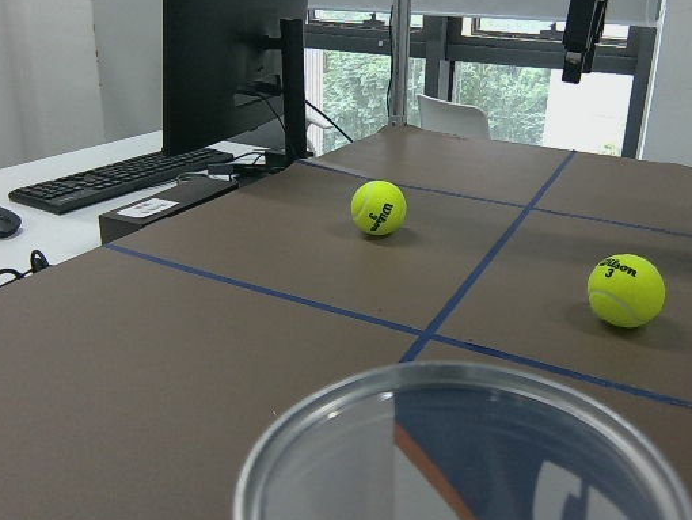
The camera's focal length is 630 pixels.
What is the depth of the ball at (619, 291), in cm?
55.6
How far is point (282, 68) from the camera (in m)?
1.142
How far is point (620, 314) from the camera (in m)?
0.571
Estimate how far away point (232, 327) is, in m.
0.561
